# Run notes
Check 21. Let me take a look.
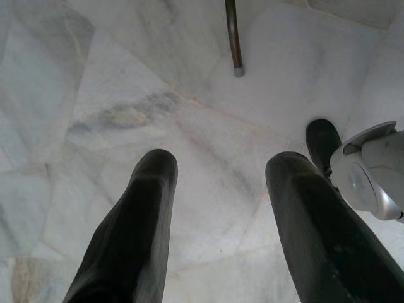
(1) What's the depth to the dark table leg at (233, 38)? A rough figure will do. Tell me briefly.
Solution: That's 22 inches.
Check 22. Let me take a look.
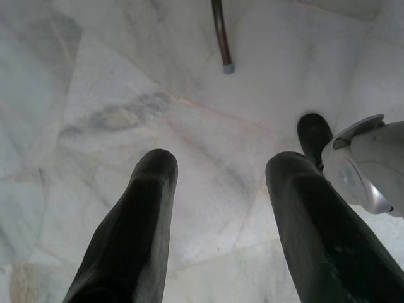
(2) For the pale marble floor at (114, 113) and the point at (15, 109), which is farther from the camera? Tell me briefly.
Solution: The point at (15, 109) is the farther one.
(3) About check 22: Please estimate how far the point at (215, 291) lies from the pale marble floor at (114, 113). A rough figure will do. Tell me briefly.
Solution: About 22 inches apart.
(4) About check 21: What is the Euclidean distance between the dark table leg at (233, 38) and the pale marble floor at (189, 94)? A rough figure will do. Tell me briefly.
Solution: That's roughly 7 inches.
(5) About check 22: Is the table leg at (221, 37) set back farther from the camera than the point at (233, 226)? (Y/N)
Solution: N
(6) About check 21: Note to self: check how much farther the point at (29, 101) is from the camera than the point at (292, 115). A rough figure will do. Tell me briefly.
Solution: 9 inches farther.
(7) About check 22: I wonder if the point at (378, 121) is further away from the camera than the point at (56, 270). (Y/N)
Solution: N
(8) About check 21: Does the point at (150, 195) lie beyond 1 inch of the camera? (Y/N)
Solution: Y
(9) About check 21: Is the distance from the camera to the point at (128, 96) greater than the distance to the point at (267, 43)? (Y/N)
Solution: Y
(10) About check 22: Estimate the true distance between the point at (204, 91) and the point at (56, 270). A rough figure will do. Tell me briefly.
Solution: approx 29 inches
